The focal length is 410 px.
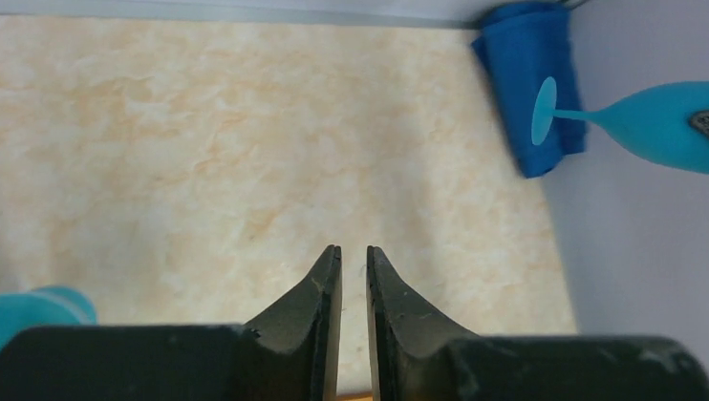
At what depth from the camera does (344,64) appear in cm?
58.0

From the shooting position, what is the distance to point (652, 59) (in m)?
0.661

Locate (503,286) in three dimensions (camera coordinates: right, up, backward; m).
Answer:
(0.245, -0.143, -0.679)

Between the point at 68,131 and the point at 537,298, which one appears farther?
the point at 537,298

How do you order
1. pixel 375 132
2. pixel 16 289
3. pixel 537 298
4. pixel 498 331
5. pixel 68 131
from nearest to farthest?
pixel 16 289 < pixel 68 131 < pixel 375 132 < pixel 498 331 < pixel 537 298

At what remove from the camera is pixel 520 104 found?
694 mm

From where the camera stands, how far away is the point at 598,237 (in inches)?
30.99

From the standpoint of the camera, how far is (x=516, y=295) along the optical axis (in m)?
0.694

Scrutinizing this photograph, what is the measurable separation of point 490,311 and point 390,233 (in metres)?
0.227

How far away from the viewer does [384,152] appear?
594 millimetres

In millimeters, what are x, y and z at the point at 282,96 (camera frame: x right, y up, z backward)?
(-92, 132, -525)

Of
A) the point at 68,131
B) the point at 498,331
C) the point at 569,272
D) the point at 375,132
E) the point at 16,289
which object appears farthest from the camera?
the point at 569,272

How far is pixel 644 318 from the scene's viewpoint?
0.741 meters

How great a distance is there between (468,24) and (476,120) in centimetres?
17.8

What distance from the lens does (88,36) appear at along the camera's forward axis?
424 mm

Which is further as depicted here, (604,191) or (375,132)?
(604,191)

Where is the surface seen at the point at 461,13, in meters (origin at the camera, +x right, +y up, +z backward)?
(0.181, 0.318, -0.701)

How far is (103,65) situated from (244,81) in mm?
148

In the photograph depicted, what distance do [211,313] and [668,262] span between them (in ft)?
2.405

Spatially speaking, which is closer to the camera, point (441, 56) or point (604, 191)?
point (441, 56)

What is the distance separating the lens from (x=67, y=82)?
0.408 meters

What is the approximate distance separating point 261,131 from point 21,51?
0.243 metres

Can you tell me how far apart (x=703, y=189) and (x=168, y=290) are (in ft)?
2.547
